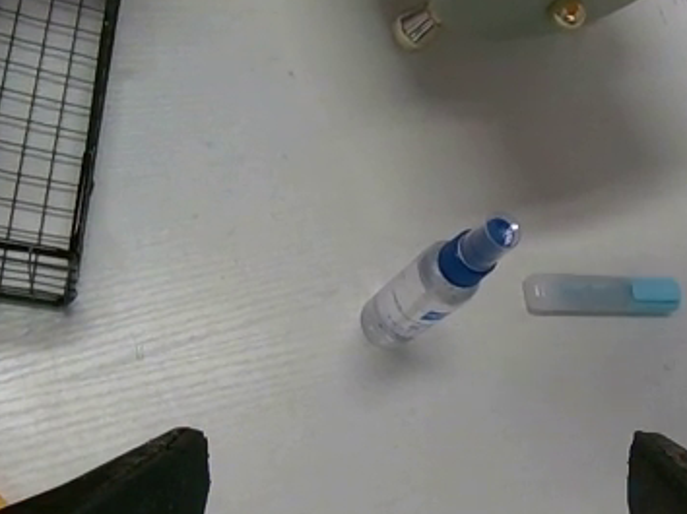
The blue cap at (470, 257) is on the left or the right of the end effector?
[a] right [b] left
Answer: [a]
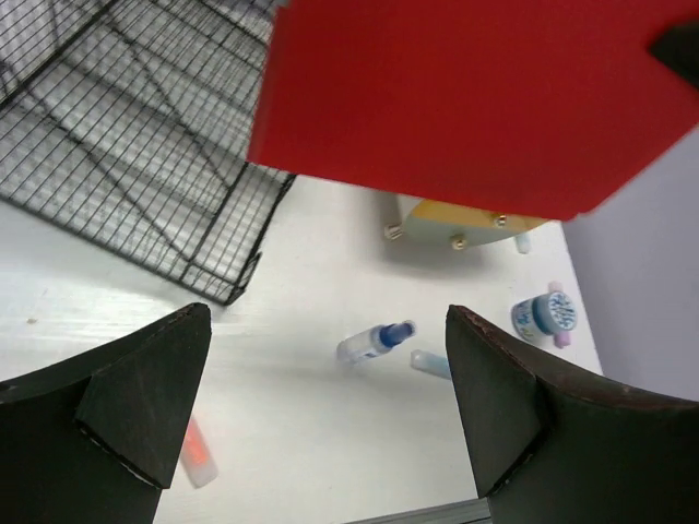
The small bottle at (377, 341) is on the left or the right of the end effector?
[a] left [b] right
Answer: [b]
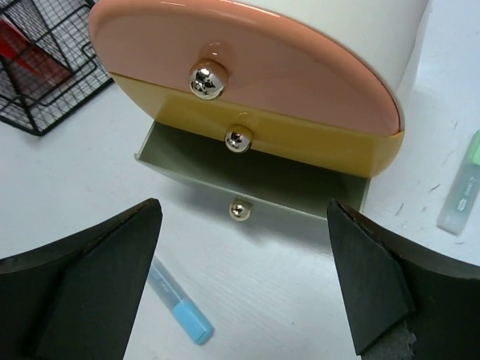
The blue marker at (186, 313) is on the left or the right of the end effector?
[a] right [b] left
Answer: [b]
